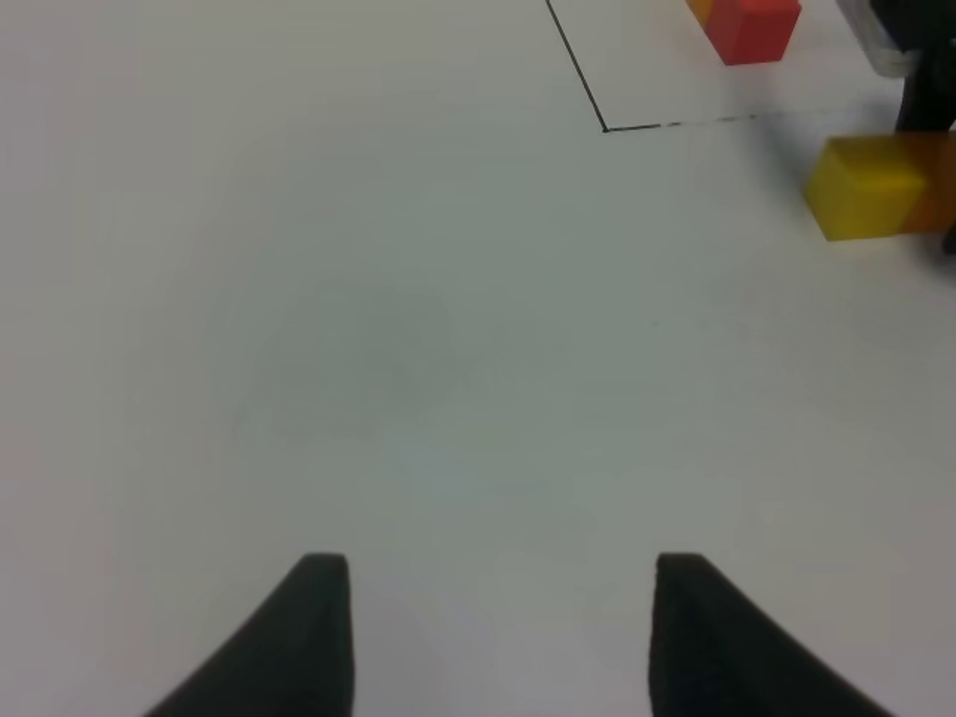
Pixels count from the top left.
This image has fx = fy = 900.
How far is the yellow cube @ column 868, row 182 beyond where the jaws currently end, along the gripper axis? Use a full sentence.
In the gripper's forward direction, the gap from the tips to the yellow cube @ column 868, row 182 measures 37.0 cm.

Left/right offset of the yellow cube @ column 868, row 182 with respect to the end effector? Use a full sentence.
The lateral shift required before the jaws line up with the yellow cube @ column 868, row 182 is 19.7 cm to the right.

